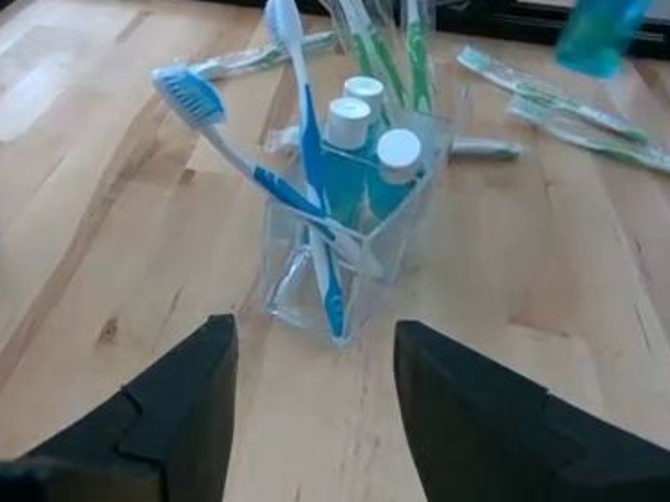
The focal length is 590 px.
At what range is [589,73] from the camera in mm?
347

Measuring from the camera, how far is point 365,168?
314 millimetres

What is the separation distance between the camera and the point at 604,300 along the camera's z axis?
0.373m

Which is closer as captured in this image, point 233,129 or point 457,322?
point 457,322

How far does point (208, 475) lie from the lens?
8.0 centimetres

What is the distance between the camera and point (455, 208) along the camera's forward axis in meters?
0.422

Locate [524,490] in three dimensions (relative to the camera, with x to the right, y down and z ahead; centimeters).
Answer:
(2.0, 2.6, 6.7)

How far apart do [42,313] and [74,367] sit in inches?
1.70

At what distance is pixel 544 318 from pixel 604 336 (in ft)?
0.107

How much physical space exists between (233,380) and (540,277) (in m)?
0.316

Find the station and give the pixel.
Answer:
(340, 253)

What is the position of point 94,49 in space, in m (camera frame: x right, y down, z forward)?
(-0.233, -0.195, 0.537)

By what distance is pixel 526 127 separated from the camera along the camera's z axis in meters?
0.519

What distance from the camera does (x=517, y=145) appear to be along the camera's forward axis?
0.479 metres

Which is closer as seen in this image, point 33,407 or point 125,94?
point 33,407

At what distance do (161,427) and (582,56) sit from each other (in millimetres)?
345

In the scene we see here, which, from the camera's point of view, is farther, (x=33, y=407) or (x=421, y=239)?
(x=421, y=239)

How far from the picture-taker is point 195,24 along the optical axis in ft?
1.984
